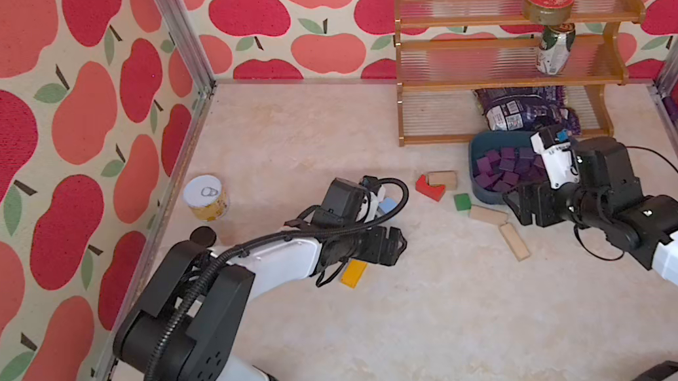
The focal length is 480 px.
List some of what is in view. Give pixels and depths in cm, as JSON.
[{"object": "orange wooden shelf rack", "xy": [470, 60], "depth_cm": 121.8}, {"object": "small green white bottle", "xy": [555, 43], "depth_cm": 95.9}, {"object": "tan short block", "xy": [450, 179], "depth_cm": 102.8}, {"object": "purple snack bag", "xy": [504, 108], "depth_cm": 108.5}, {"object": "tan wooden long block", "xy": [521, 252], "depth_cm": 93.5}]
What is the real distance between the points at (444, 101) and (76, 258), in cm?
80.4
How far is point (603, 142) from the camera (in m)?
0.640
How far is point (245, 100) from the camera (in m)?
1.191
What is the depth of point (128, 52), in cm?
94.5
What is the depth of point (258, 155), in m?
1.101
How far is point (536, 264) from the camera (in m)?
0.927
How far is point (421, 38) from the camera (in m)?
1.182
